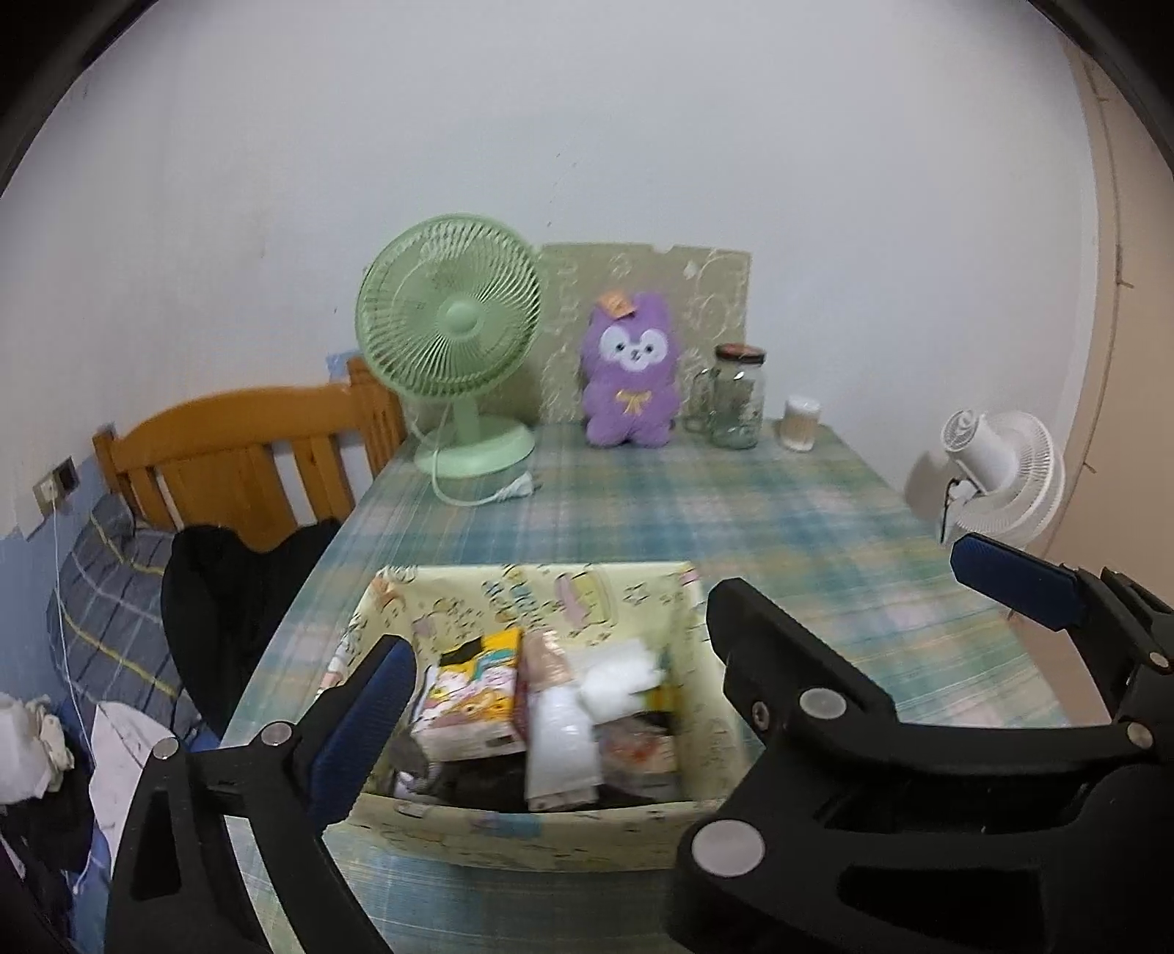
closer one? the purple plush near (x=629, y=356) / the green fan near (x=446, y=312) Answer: The green fan.
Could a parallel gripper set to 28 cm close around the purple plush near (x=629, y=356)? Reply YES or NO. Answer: YES.
